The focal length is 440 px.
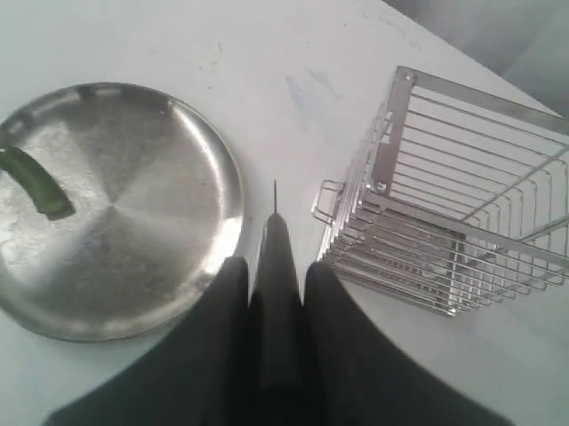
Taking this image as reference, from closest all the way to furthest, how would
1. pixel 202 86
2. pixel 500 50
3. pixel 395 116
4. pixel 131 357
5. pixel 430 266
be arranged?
pixel 395 116 → pixel 131 357 → pixel 430 266 → pixel 202 86 → pixel 500 50

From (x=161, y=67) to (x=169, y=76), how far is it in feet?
0.056

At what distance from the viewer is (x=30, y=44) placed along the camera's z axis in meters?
0.527

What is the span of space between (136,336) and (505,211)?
412 millimetres

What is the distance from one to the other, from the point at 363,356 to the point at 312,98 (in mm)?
488

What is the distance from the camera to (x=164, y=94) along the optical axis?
0.490 meters

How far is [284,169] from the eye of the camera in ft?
1.620

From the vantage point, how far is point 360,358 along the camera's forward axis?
7.2 cm

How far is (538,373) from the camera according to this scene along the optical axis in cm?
43.1

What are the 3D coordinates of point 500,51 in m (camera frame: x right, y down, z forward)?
(0.317, -0.210, 0.643)

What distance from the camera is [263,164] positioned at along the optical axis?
49.4 centimetres

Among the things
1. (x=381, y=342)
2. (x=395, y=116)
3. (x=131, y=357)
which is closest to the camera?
(x=381, y=342)

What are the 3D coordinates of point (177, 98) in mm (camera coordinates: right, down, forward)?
(-118, -108, 490)

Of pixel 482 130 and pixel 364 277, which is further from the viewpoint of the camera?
pixel 482 130

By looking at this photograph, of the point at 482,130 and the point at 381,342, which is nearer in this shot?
the point at 381,342

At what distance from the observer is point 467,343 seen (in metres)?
0.436

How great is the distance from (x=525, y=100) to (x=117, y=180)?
510mm

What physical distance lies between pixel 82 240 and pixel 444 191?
0.390 metres

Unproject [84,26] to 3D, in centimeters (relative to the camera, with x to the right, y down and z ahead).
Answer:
(-24.5, -21.1, 54.7)

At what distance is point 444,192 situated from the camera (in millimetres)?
500

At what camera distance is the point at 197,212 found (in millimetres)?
459

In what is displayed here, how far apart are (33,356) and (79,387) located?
51 mm

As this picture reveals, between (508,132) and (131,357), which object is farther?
(508,132)
